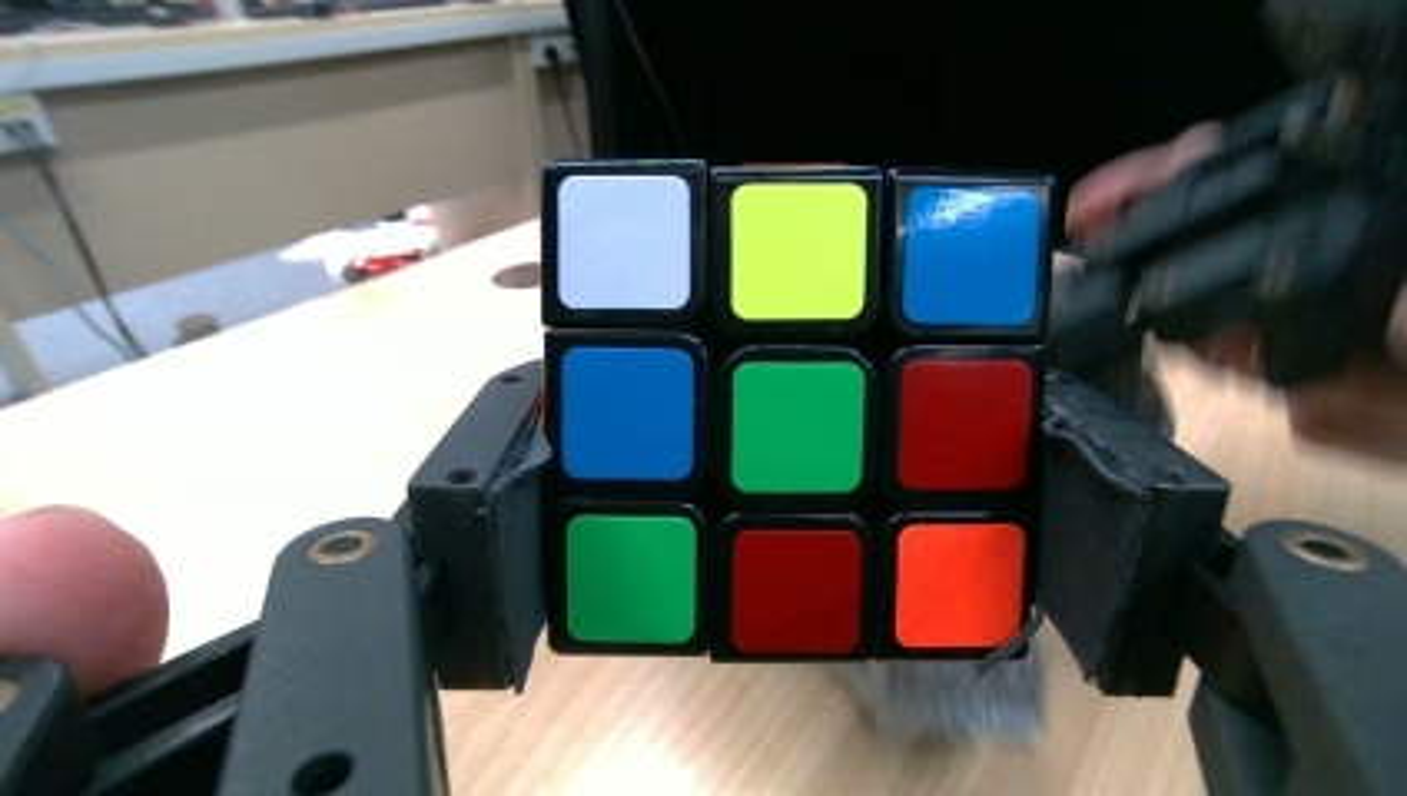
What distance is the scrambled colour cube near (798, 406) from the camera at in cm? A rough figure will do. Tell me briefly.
Approximately 9 centimetres.
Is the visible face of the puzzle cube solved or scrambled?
Scrambled
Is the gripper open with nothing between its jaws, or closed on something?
Closed on something
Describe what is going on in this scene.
A dark gripper holds a puzzle cube with a mix of coloured stickers above a light wooden table. A blurred dark mechanical device is at the right, with skin-coloured shapes near it, and a fingertip-like pink shape is at the left edge. Behind are a large black area, another desk and some cables.
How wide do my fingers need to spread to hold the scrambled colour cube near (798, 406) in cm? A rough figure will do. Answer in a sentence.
That'd be about 6 centimetres.
